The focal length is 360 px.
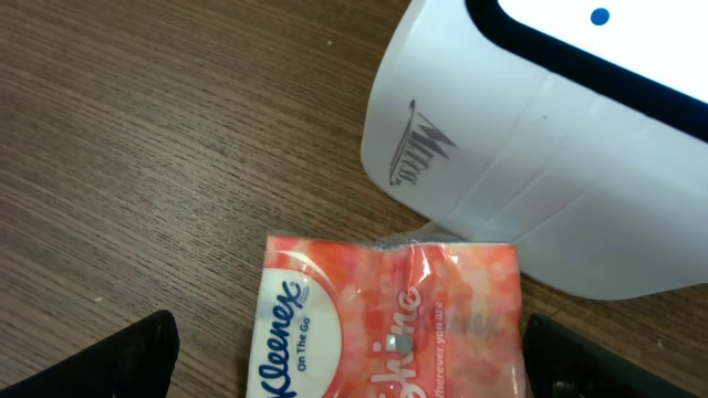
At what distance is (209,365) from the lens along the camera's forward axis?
0.390 ft

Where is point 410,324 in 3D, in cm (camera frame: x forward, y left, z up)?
(9.2, -1.6, -3.3)

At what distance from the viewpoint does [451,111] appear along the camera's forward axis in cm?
8.0

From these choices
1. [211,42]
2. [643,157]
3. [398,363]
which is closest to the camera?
[643,157]

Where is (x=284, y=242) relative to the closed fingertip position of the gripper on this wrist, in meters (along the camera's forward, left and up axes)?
(0.002, 0.018, 0.023)

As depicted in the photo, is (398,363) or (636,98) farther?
(398,363)

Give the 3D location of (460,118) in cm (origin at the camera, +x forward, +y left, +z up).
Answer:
(8.0, -2.5, 1.8)

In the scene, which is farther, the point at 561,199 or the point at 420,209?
the point at 420,209

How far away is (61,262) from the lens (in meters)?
0.131

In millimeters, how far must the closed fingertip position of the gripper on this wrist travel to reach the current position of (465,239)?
52

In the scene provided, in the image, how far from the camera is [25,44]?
15.9 centimetres

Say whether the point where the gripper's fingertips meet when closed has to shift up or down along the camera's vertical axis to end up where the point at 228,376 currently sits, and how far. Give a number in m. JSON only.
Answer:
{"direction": "down", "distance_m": 0.024}

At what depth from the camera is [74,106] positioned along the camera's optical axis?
0.149 m

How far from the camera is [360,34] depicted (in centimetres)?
15.3

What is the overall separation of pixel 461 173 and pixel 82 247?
136 millimetres

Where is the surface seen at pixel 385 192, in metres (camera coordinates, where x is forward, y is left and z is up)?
(0.133, -0.013, 0.002)

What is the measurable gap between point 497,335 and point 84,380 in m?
0.089

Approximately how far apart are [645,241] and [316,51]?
130mm

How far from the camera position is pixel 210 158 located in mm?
140

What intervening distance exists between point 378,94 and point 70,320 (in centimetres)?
13.1

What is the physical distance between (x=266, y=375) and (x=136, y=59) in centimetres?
14.3

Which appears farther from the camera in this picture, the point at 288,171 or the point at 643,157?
the point at 288,171

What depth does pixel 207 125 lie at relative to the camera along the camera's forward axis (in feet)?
0.473

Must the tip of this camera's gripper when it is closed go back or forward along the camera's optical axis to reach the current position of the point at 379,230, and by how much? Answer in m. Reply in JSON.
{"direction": "forward", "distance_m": 0.035}

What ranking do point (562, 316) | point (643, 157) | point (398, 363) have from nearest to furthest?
1. point (643, 157)
2. point (398, 363)
3. point (562, 316)

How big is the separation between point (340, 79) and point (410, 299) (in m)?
0.095

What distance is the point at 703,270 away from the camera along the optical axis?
0.247ft
